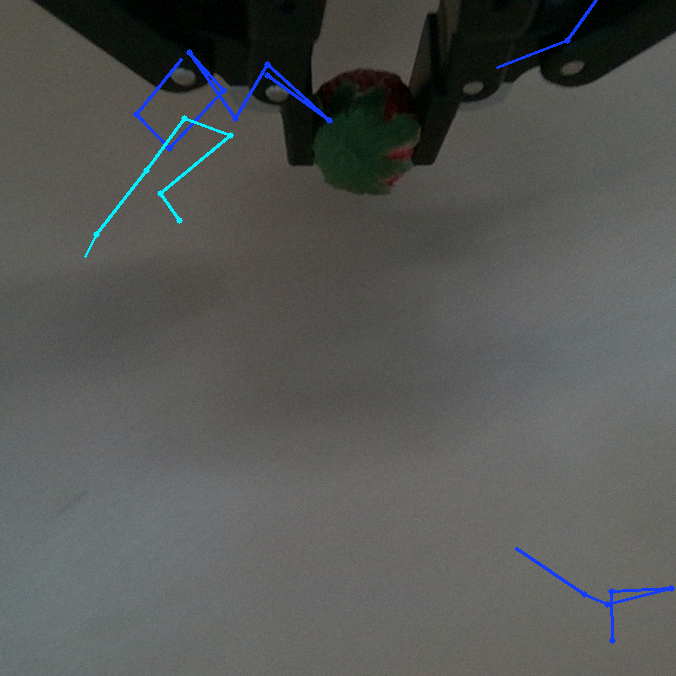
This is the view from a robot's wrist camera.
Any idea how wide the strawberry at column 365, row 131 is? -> 0.027 meters.
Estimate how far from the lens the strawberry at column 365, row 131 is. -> 0.137 meters.
